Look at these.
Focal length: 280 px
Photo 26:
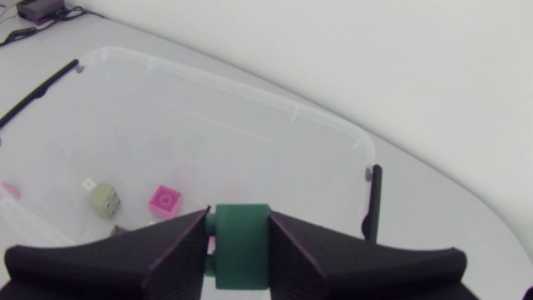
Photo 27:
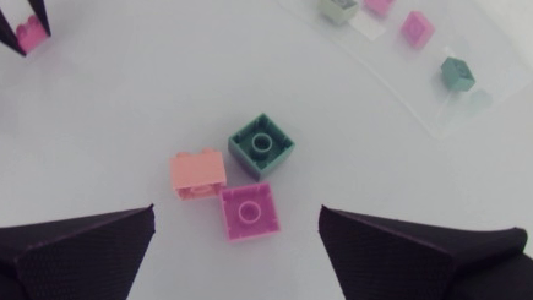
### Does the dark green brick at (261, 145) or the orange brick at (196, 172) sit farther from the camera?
The dark green brick.

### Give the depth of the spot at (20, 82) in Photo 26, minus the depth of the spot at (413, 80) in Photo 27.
162 millimeters.

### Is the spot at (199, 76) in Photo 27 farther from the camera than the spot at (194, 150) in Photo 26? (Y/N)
N.

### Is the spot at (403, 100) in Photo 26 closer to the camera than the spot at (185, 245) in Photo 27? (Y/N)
N.

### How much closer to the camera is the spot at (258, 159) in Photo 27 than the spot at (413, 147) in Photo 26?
311 millimeters.

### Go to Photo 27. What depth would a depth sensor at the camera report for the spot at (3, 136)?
173 millimeters.

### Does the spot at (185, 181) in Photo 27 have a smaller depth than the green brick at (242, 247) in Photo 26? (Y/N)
N.

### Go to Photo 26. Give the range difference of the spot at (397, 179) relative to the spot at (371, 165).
242 millimeters.

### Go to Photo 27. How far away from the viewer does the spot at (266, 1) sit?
278 millimeters.

